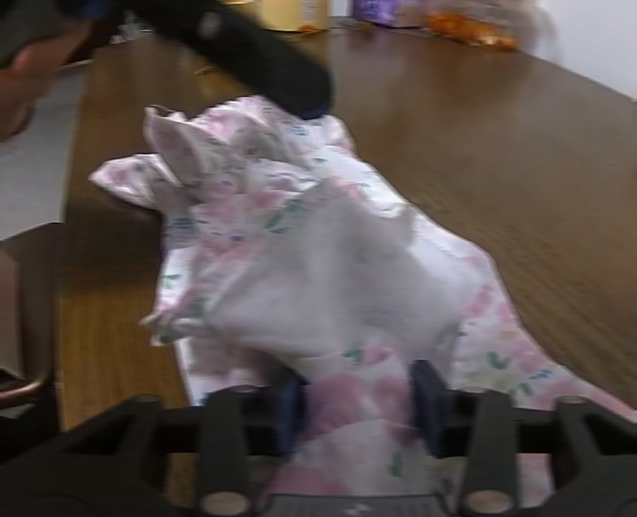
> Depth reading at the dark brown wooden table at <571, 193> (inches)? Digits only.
12
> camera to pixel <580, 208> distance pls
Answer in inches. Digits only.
11
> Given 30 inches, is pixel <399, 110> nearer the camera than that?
Yep
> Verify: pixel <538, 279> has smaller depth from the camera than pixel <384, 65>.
Yep
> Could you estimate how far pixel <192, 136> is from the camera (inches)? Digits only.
9
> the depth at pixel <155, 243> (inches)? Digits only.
10
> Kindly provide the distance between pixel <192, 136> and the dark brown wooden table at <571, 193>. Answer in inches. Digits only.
10
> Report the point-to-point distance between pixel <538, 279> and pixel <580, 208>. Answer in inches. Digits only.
4
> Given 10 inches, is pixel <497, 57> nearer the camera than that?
Nope
